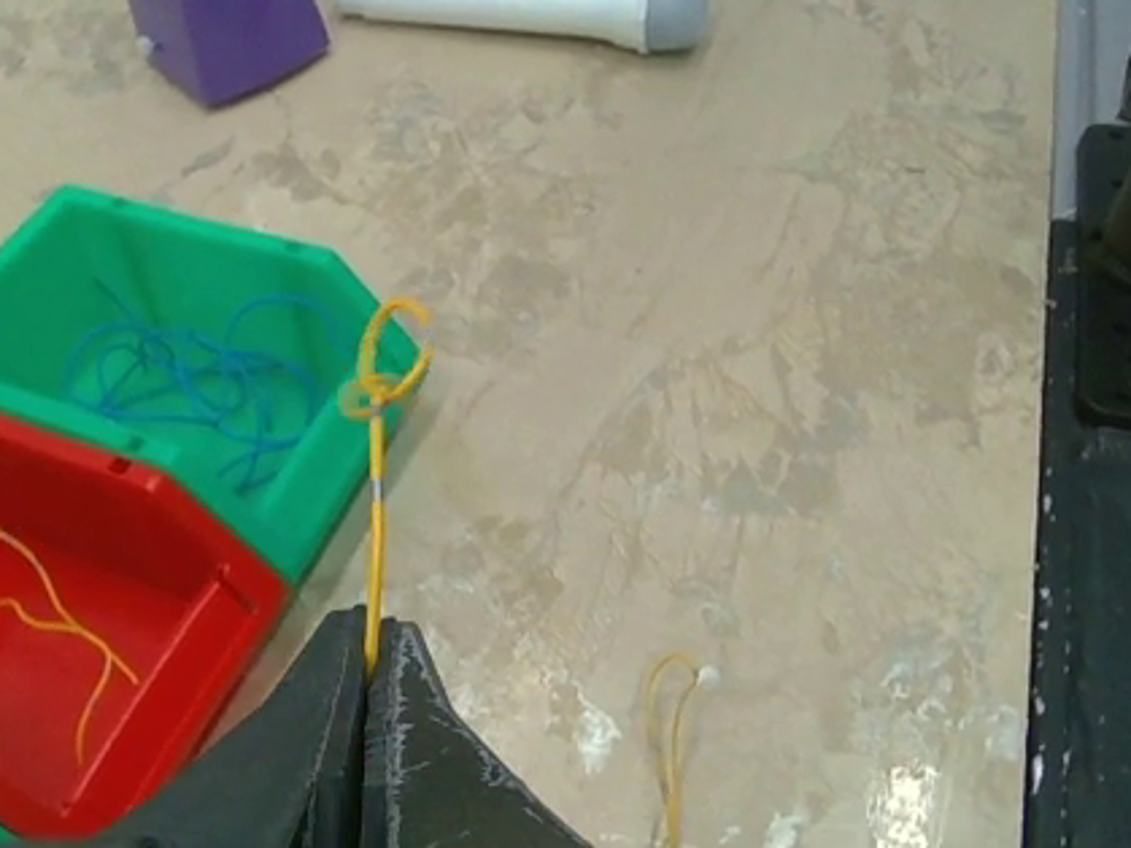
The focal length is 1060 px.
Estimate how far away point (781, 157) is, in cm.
55.6
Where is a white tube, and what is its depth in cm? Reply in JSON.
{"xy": [643, 6], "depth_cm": 59.3}
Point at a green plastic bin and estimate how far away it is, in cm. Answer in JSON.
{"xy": [103, 295], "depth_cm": 49.8}
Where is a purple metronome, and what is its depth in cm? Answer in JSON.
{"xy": [225, 6], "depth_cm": 60.0}
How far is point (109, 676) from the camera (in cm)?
40.3
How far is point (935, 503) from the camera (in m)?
0.419
